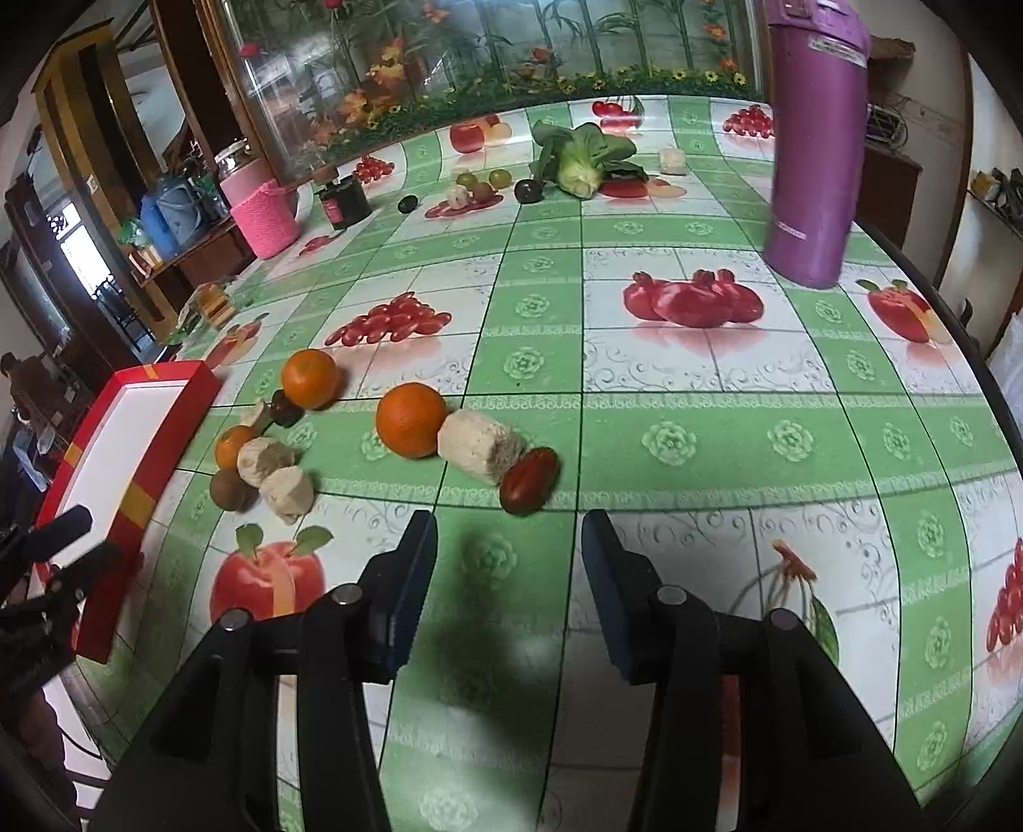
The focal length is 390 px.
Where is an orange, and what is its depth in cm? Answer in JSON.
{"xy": [413, 411], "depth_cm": 15.7}
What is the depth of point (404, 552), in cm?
9.5
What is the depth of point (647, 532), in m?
0.131
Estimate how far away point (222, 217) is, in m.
1.144
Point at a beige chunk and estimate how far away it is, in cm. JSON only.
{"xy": [264, 454], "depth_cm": 16.8}
